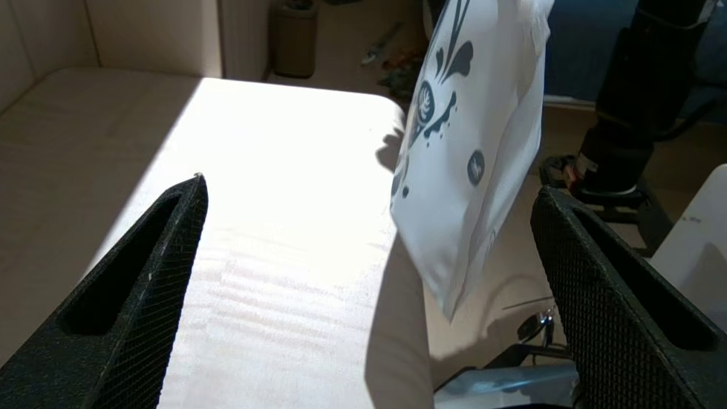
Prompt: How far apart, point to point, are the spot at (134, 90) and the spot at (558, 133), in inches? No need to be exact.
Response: 55 inches

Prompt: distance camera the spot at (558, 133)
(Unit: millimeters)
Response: 1566 millimeters

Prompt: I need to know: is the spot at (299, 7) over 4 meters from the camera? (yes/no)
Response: no

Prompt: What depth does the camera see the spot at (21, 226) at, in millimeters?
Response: 298 millimeters

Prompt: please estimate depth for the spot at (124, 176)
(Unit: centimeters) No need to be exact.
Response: 35 centimeters

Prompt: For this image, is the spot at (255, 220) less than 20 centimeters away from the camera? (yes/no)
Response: no

